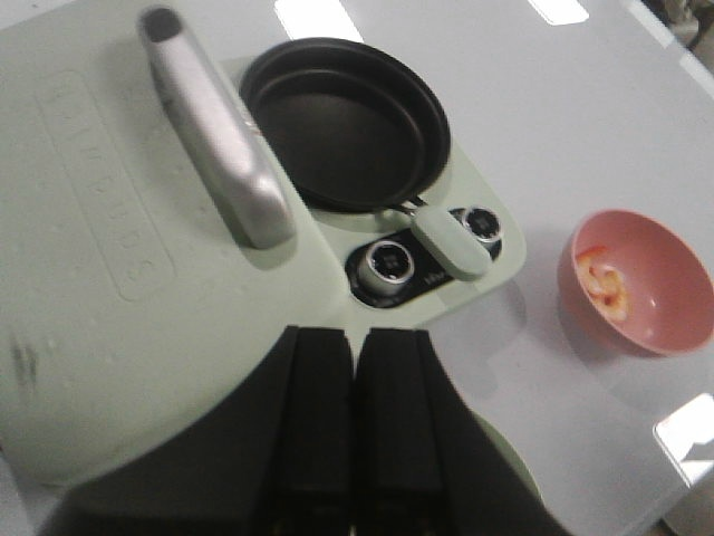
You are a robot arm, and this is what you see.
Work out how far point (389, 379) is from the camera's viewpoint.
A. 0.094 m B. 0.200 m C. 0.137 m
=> A
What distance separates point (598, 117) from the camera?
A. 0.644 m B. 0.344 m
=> A
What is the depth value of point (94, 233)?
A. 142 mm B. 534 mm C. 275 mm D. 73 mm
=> C
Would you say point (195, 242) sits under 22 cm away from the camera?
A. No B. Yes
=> A
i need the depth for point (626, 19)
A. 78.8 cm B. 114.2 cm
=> A
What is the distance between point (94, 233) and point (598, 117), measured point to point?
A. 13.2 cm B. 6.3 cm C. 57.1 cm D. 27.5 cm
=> C
